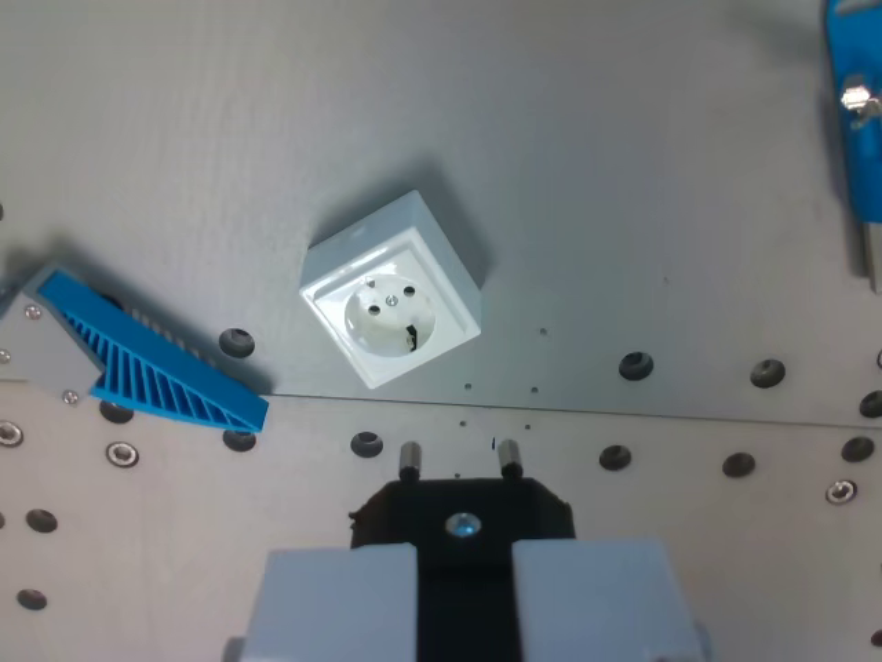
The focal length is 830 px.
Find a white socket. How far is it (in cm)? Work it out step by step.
Pixel: (387, 286)
Edges: (352, 226), (428, 360)
Span in the image = sqrt((428 - 352)^2 + (360 - 226)^2) = 154 px
Real span ≈ 7.2 cm
Depth = focal length * real span / span in the image = 830 * 7.2 / 154 = 38.8 cm
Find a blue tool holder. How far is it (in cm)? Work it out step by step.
Pixel: (155, 378)
Edges: (121, 404), (163, 337)
Span in the image = sqrt((163 - 121)^2 + (404 - 337)^2) = 79 px
Real span ≈ 3.8 cm
Depth = focal length * real span / span in the image = 830 * 3.8 / 79 = 39.9 cm
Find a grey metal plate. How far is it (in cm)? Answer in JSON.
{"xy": [626, 162], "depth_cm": 38.8}
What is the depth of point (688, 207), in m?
0.400
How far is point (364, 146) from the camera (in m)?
0.382
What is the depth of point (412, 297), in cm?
38.3
